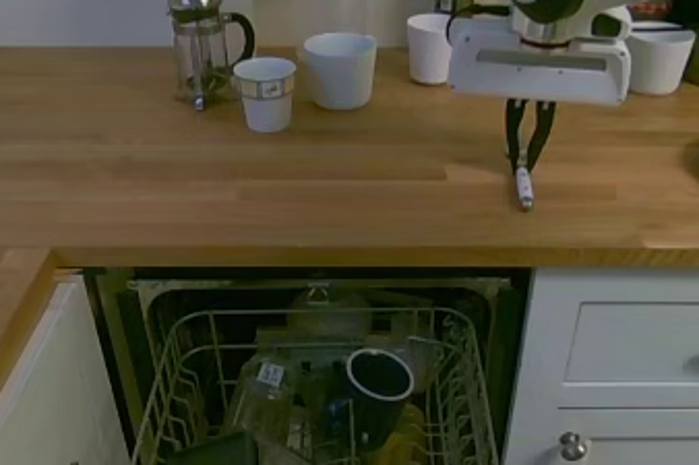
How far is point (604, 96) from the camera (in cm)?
90.7
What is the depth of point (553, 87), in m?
0.909
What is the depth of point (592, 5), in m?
0.731
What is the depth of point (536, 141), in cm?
95.9
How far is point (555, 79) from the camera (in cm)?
90.3
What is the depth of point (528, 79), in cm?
90.7
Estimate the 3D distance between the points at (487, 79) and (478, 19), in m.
0.064
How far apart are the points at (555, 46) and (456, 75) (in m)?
0.111
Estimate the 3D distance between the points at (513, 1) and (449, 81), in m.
0.190
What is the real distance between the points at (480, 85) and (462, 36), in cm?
6.0
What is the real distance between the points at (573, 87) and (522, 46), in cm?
7.6
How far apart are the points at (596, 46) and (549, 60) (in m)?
0.052
